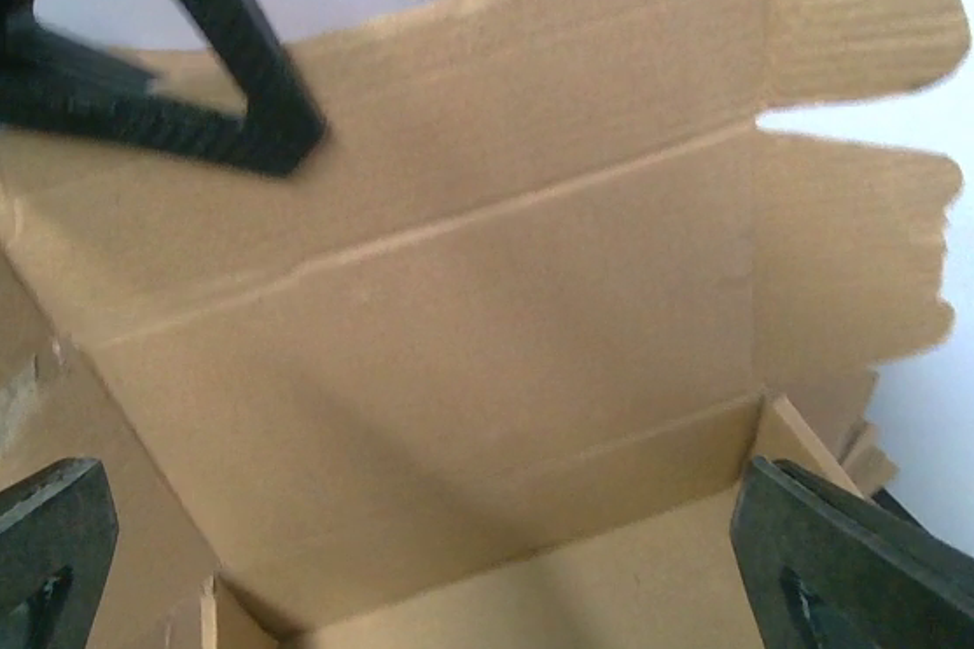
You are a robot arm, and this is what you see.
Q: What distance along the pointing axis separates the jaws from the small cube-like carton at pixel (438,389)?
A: about 78 mm
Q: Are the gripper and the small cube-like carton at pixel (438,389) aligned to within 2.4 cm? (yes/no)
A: no
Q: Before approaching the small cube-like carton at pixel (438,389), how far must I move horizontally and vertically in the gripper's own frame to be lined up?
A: right: 4 mm; down: 38 mm
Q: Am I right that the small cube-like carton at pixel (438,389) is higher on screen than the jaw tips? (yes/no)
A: yes
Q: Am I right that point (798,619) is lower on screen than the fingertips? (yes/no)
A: yes
